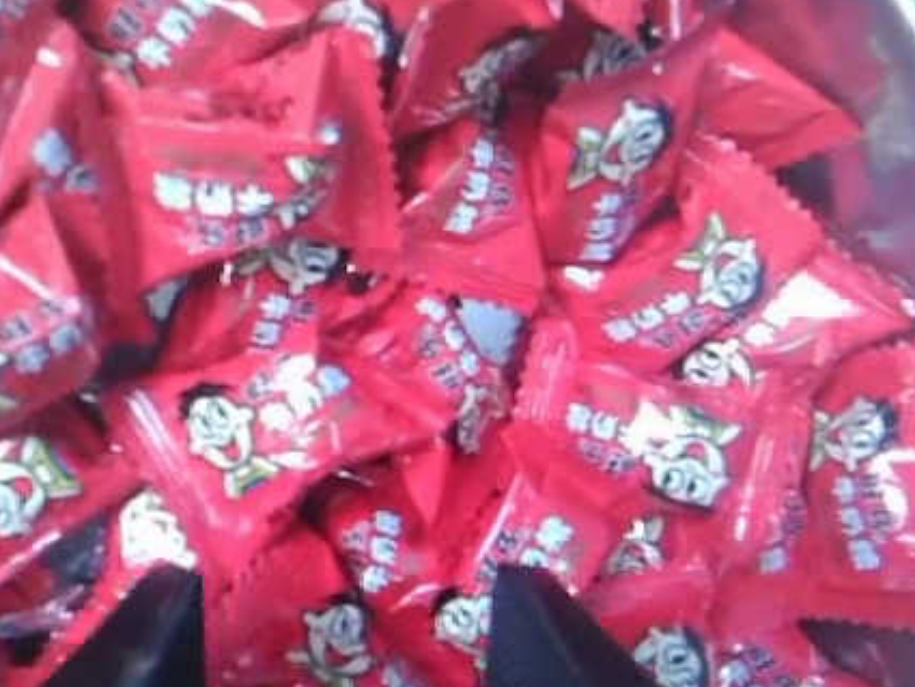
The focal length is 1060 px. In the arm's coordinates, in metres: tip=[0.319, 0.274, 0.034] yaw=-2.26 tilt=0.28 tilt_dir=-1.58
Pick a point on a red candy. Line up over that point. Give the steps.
Red candy: pixel (888, 554)
Where the gripper would land: (308, 553)
Gap right in the picture ≈ 0.088 m
Gap up in the picture ≈ -0.004 m
Picture right, in the arm's axes = (cos(yaw), sin(yaw)) = (cos(-2.26), sin(-2.26)) = (-0.636, -0.772)
Picture up, in the arm's axes = (-sin(yaw), cos(yaw)) = (0.772, -0.636)
Move = gap right · picture right + gap up · picture up = 0.088 · (-0.636, -0.772) + (-0.004) · (0.772, -0.636) = (-0.059, -0.065) m
Target = tip + move = (0.319, 0.274) + (-0.059, -0.065) = (0.260, 0.209) m
Length of the move = √((-0.059)² + (-0.065)²) = 0.088 m
Lined up already (within 0.02 m)? 0.088 ≥ 0.02, so no
